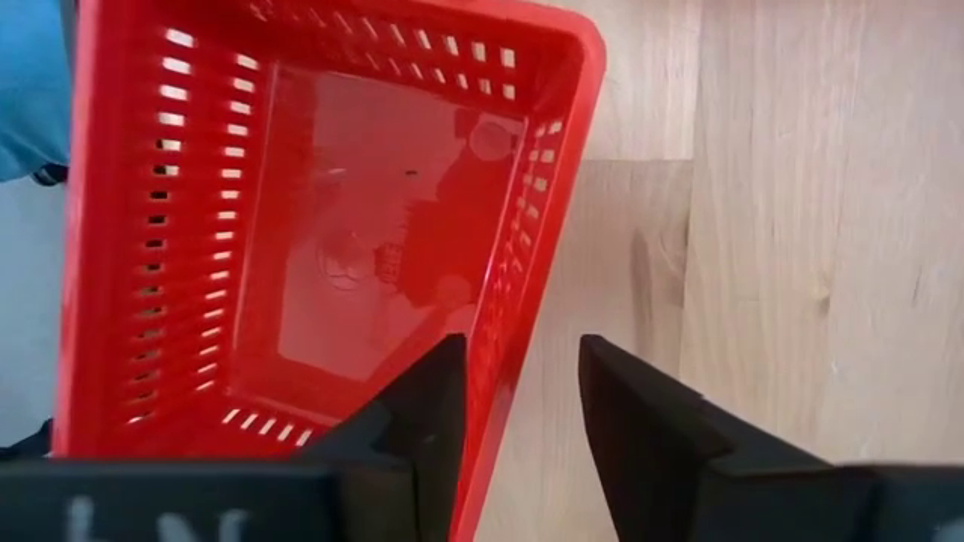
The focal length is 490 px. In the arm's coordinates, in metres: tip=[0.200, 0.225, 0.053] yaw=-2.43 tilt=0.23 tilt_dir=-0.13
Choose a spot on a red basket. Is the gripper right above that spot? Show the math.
Red basket: pixel (329, 143)
Where the gripper would land: (536, 291)
Gap right in the picture ≈ -0.068 m
Gap up in the picture ≈ 0.051 m
Picture right, in the arm's axes = (cos(yaw), sin(yaw)) = (cos(-2.43), sin(-2.43)) = (-0.757, -0.653)
Picture up, in the arm's axes = (-sin(yaw), cos(yaw)) = (0.653, -0.757)
Move = gap right × picture right + gap up × picture up = -0.068 × (-0.757, -0.653) + 0.051 × (0.653, -0.757) = (0.085, 0.006) m
New position = tip + move = (0.200, 0.225) + (0.085, 0.006) = (0.285, 0.231) m
Length of the move = √(0.085² + 0.006²) = 0.085 m
Lined up (within 0.02 m)? 0.085 ≥ 0.02, so no
